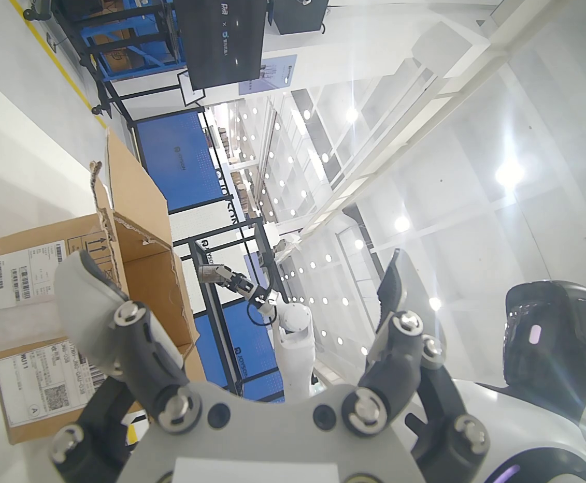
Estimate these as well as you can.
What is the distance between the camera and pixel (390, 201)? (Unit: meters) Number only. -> 5.99
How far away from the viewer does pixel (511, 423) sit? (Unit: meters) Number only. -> 0.35
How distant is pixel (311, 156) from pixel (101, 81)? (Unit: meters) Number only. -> 4.17
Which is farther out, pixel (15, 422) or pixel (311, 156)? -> pixel (311, 156)
